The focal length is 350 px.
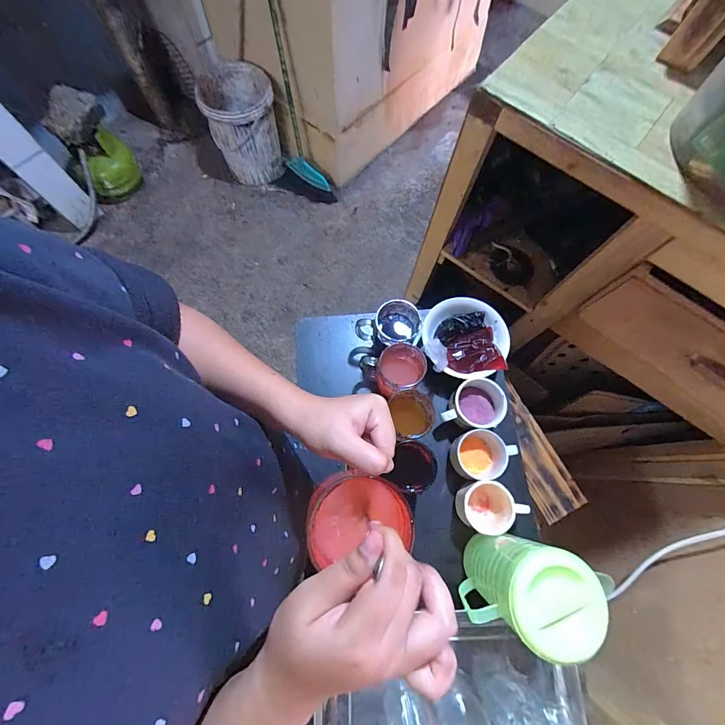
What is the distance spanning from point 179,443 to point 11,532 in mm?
88

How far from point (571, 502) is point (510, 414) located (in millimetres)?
202

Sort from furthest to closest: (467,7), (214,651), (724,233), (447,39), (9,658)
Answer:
(447,39)
(467,7)
(724,233)
(214,651)
(9,658)

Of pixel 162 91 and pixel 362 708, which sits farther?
pixel 162 91

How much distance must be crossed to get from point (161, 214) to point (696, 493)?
6.448 feet

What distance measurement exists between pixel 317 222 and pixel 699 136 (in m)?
1.32

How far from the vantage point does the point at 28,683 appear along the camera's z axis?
151mm

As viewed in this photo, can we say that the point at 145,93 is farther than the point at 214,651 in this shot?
Yes

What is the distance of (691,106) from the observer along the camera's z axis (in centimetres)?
44.3

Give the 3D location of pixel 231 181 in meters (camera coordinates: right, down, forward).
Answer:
(-0.592, -0.815, 1.572)

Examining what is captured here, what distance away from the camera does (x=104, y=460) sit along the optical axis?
0.20m

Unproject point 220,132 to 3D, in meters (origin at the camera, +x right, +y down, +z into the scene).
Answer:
(-0.554, -0.897, 1.361)

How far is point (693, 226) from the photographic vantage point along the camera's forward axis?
1.477ft

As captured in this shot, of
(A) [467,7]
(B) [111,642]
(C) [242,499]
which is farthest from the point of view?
(A) [467,7]

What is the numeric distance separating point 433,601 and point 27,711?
0.20m

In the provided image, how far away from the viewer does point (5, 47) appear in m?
1.05

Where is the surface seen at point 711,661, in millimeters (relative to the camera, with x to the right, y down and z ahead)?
(533, 457, 533)

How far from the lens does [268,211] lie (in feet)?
5.05

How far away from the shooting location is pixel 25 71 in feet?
3.63

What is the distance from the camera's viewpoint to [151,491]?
0.21m

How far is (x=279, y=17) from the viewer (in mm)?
1023

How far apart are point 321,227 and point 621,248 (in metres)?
1.24

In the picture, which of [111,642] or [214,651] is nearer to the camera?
[111,642]
